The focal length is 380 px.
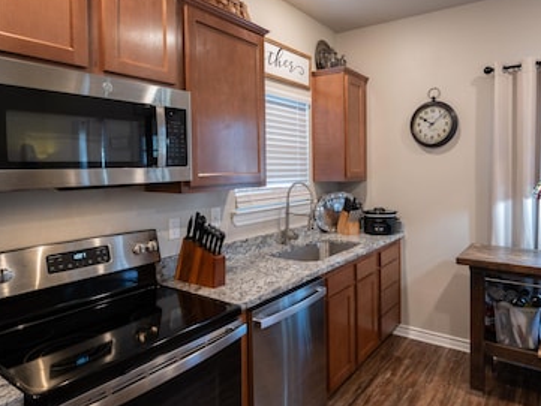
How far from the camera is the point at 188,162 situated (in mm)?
1785

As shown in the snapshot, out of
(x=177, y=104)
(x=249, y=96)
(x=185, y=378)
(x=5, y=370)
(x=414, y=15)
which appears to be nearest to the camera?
(x=5, y=370)

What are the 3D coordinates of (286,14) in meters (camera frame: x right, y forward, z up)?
(0.14, 2.90, 1.50)

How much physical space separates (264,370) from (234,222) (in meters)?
1.00

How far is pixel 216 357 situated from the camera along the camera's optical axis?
154 cm

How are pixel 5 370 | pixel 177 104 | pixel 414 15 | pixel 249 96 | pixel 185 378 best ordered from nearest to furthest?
pixel 5 370, pixel 185 378, pixel 177 104, pixel 249 96, pixel 414 15

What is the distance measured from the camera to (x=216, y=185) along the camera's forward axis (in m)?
1.98

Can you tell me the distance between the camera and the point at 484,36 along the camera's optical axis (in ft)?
9.07

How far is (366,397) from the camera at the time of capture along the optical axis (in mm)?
2522

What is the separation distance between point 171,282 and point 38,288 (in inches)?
23.8

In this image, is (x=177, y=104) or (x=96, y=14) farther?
(x=177, y=104)

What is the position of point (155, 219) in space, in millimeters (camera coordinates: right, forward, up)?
(-588, 2065, -77)

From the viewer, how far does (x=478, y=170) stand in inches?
114

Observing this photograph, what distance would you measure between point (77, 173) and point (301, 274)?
3.79 ft

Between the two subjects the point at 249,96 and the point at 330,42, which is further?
the point at 330,42

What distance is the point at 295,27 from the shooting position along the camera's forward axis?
300 centimetres

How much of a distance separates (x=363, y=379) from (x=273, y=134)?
1.88 m

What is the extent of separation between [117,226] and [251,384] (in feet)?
3.14

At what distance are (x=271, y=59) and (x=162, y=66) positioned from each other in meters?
1.23

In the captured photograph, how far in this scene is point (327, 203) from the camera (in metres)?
3.28

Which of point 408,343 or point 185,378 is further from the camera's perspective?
point 408,343

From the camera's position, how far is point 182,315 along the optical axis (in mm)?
1572

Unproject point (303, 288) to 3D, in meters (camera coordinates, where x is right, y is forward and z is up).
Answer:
(0.19, 2.05, -0.45)
